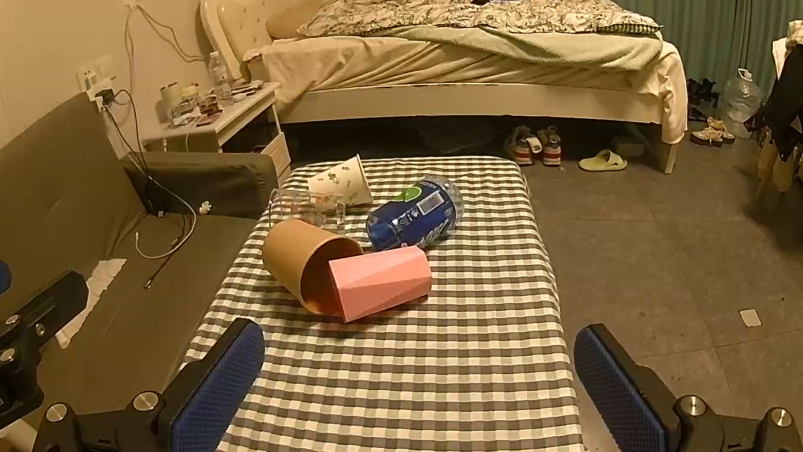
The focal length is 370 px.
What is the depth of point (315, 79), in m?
1.477
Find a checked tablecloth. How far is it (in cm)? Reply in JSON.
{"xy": [397, 415], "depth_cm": 28.4}
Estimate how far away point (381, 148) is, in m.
1.801
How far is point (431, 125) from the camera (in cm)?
182.1
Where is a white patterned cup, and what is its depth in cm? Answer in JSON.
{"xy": [343, 182], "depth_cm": 49.6}
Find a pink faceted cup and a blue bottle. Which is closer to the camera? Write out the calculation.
Pink faceted cup: pixel (382, 282), depth ≈ 35.0 cm
Blue bottle: pixel (415, 213), depth ≈ 41.9 cm
Comparison: 35.0 < 41.9
Answer: pink faceted cup
